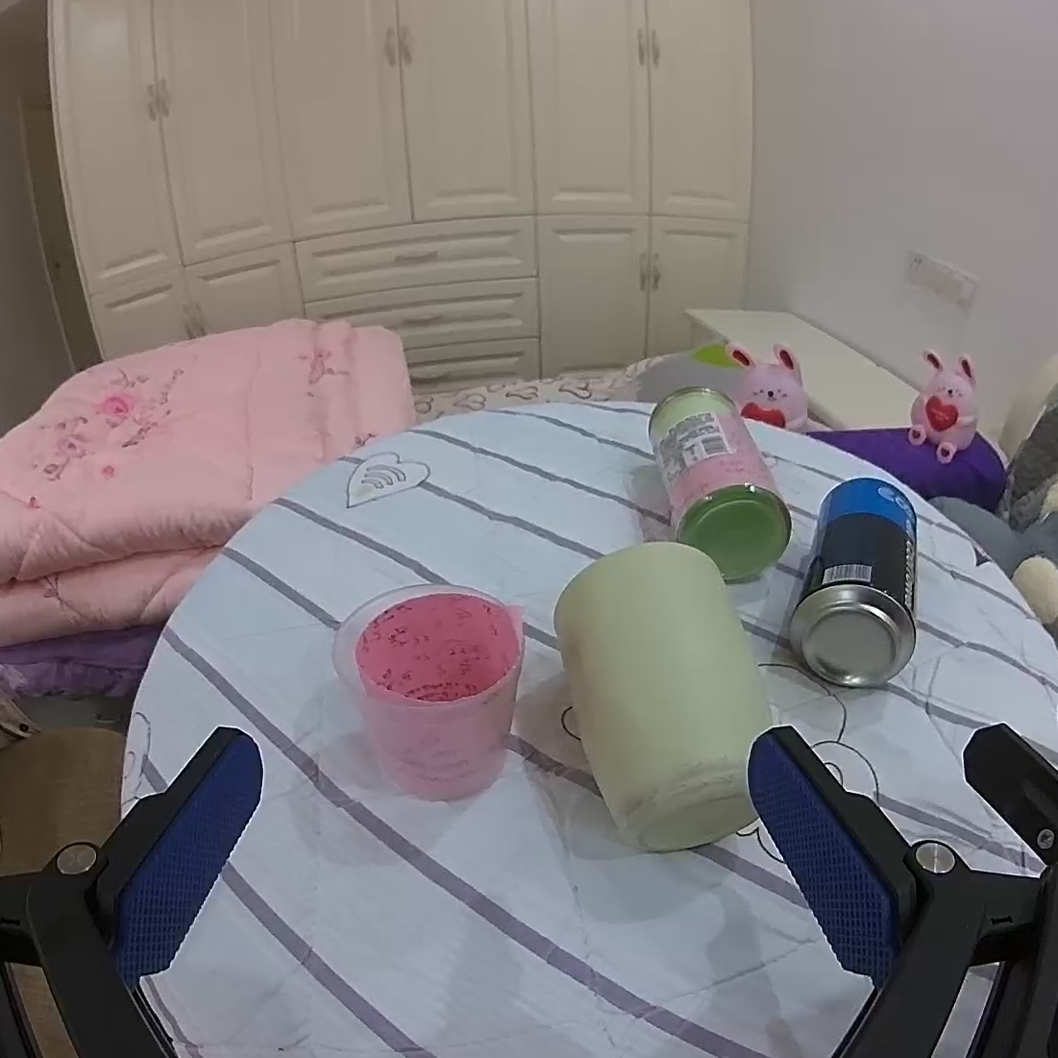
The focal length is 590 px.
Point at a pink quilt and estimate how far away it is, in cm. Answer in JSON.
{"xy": [94, 513], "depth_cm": 70.8}
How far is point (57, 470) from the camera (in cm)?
77.5
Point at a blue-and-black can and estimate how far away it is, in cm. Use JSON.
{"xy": [852, 621], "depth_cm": 23.5}
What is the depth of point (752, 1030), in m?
0.142
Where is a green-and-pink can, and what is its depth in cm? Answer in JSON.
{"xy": [730, 513], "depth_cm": 29.8}
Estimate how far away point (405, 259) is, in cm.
175.1
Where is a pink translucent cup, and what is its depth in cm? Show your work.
Pixel: (426, 660)
Edges: (405, 789), (438, 586)
Size in pixels = √((438 - 405)² + (789 - 586)²) = 206 px
True size ≈ 8.3 cm
Distance from the camera = focal length · true size / size in pixels = 590 · 8.3 / 206 = 23.8 cm
